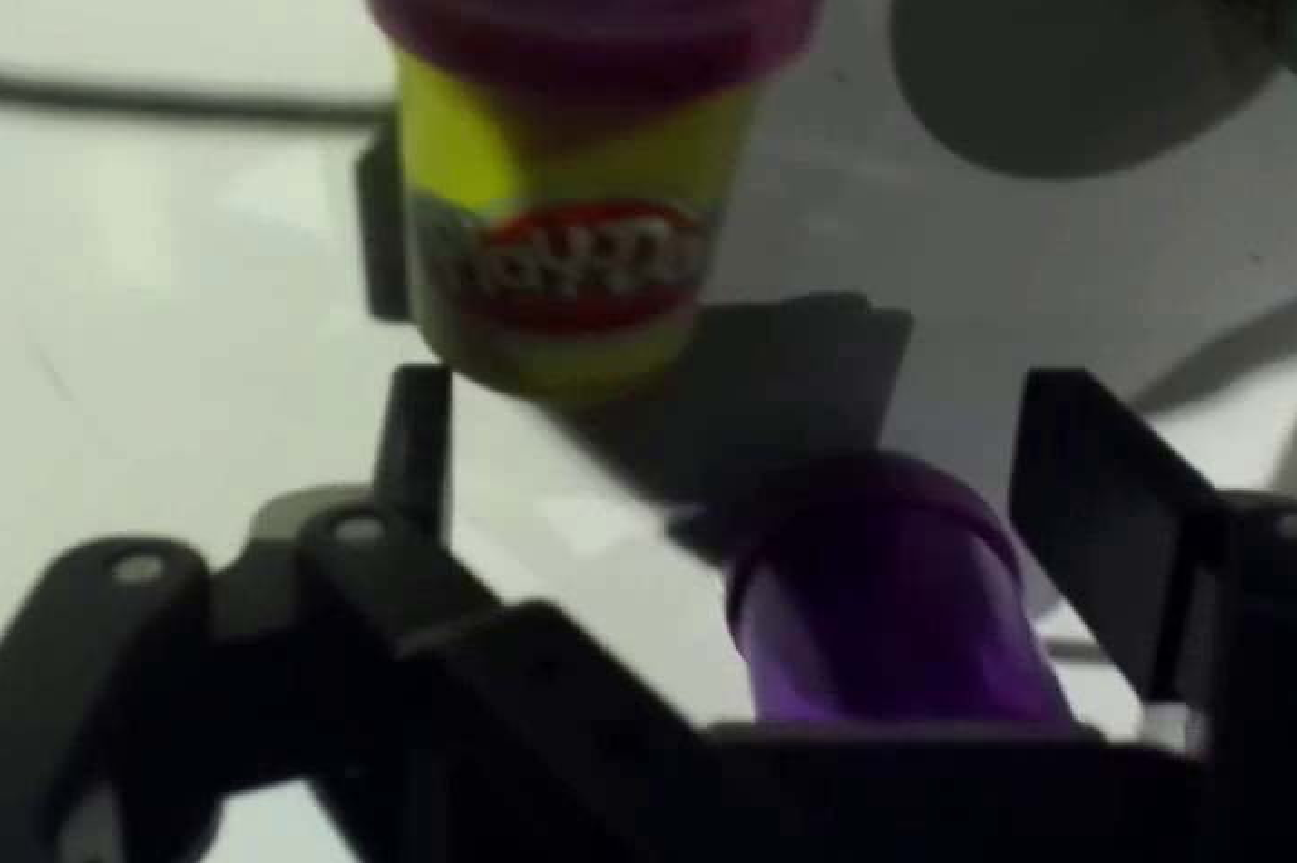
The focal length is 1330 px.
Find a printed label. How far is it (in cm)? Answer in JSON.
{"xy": [590, 265], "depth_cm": 14.4}
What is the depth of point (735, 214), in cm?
19.7
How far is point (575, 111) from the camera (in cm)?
13.1
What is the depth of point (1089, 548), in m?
0.144
